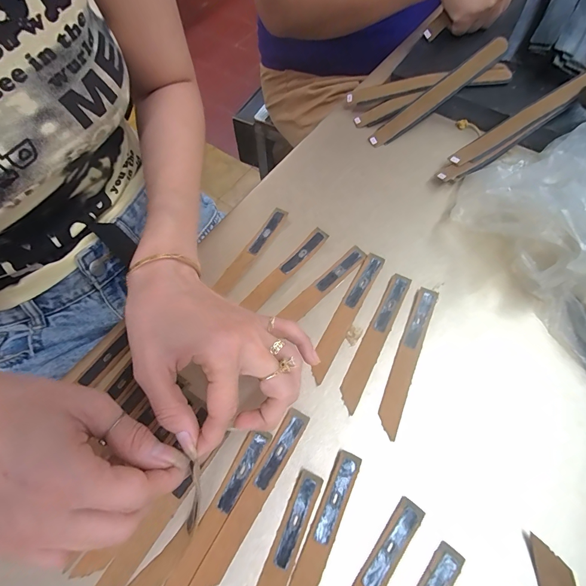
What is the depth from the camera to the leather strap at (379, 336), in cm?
28.0
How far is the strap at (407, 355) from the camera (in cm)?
27.1
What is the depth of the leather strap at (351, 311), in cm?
29.0
